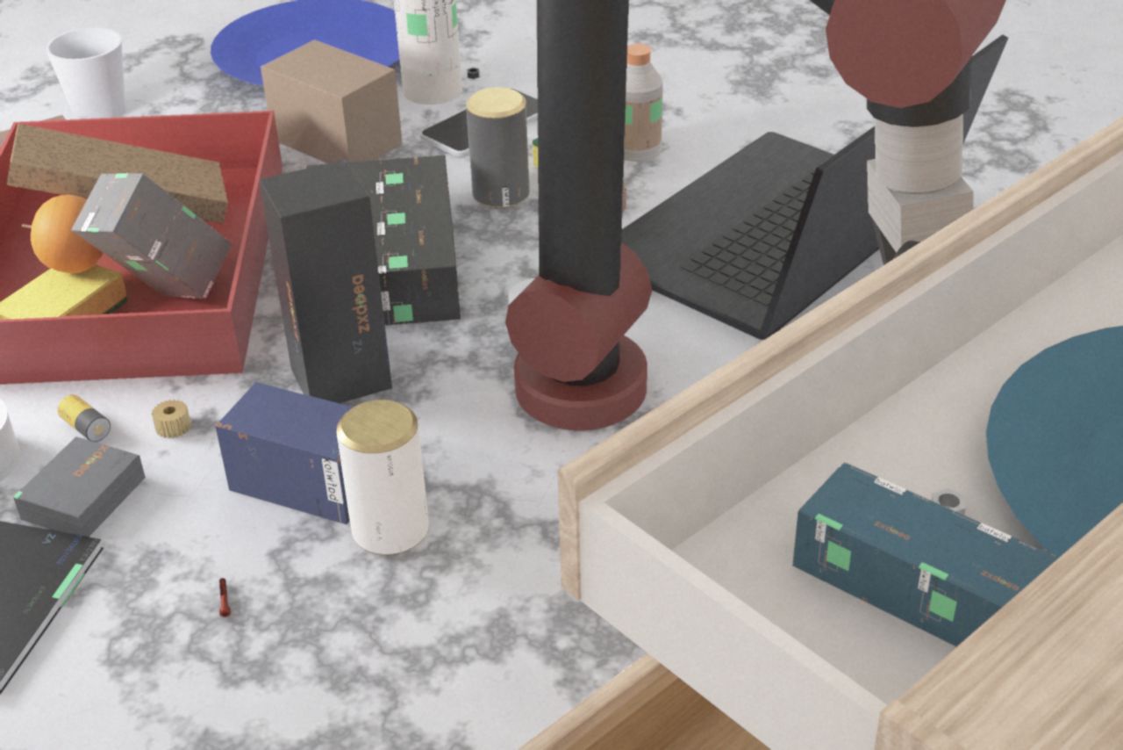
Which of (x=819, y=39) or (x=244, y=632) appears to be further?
(x=819, y=39)

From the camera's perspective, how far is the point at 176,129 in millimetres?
1752

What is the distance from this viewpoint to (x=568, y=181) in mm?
1259

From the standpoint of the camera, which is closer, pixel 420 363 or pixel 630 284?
pixel 630 284

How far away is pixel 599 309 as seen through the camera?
1.330 metres

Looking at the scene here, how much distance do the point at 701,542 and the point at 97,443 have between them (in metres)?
0.775

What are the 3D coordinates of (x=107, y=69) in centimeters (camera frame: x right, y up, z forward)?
(-55.6, 37.4, 184.4)

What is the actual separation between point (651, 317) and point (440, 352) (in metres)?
0.218

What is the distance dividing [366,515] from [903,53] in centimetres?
56.4

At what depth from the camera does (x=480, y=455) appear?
1.374 m

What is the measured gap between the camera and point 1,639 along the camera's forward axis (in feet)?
3.922

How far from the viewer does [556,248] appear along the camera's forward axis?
1306 mm

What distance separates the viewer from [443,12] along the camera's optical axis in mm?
1840

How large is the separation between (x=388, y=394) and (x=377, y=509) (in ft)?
0.749

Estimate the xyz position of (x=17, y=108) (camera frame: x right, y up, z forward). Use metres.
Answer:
(-0.697, 0.341, 1.925)

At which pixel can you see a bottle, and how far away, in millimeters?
[642,106], 1738 millimeters

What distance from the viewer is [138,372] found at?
4.830 feet
